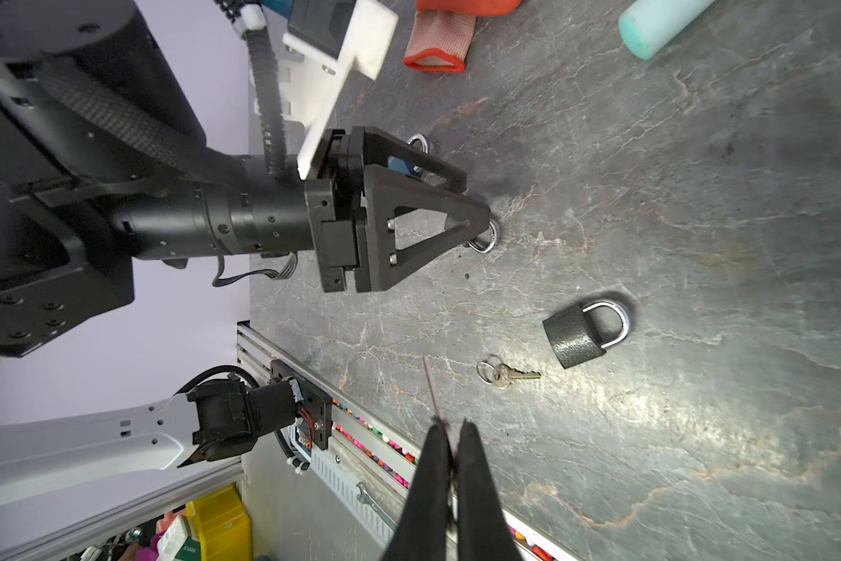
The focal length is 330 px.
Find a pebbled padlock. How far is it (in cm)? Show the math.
Location: (573, 335)
Edge pixels: (552, 347), (628, 311)
Span in pixels = sqrt((628 - 552)^2 + (347 - 311)^2) = 84 px
Physical span: about 5.0 cm
Depth = focal length * physical span / span in pixels = 330 * 5.0 / 84 = 19.6 cm
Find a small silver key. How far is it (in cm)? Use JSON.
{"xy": [504, 374], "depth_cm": 25.5}
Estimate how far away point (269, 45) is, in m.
0.145
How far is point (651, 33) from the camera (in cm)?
15.8
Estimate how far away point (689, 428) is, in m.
0.178
